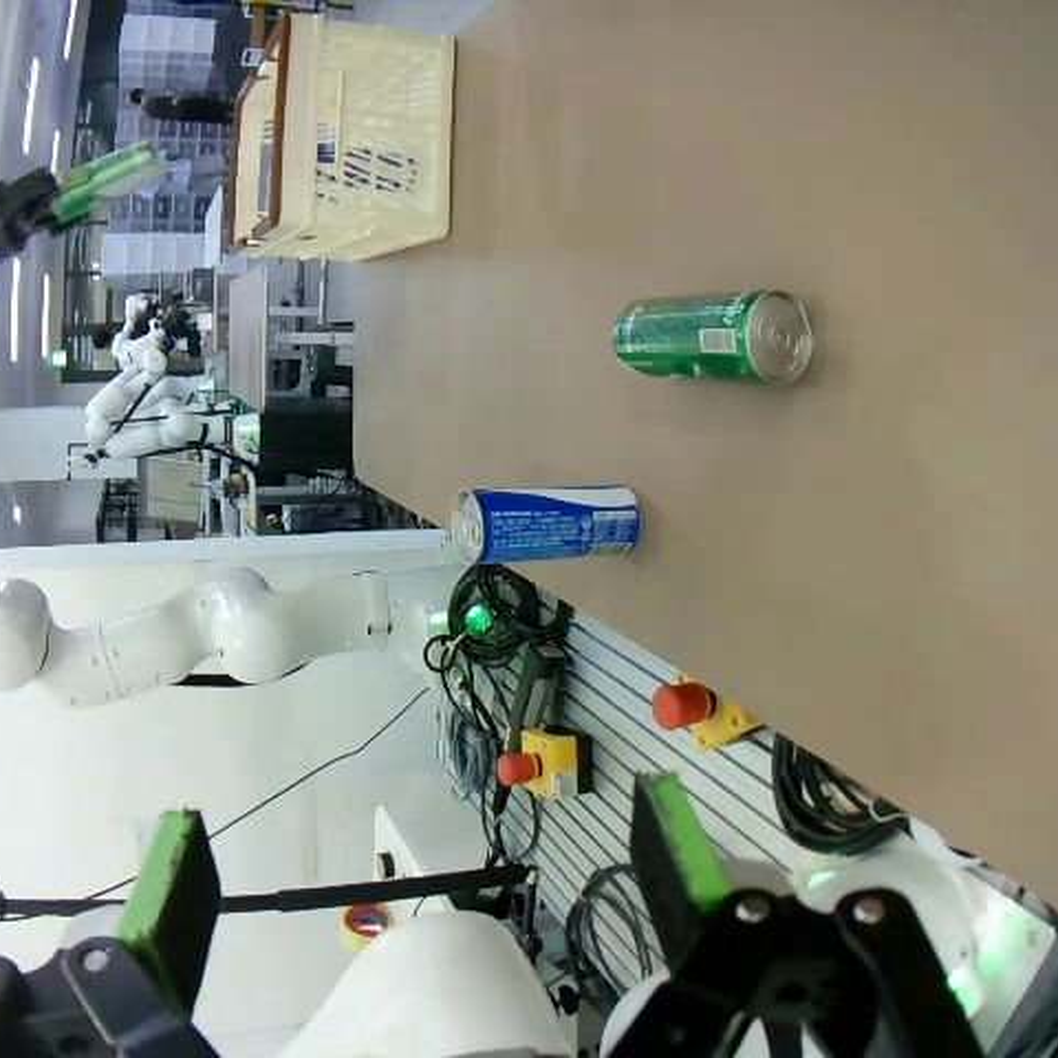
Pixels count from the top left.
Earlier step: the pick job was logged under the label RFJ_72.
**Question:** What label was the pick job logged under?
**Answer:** The pick job was logged under the label RFJ_72.

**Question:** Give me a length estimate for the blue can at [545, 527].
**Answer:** roughly 13.8cm

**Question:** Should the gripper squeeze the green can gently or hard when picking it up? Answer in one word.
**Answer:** Gently

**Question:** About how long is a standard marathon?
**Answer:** About 42 kilometres

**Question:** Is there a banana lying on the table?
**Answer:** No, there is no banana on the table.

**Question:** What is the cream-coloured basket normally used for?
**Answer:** Holding and carrying items

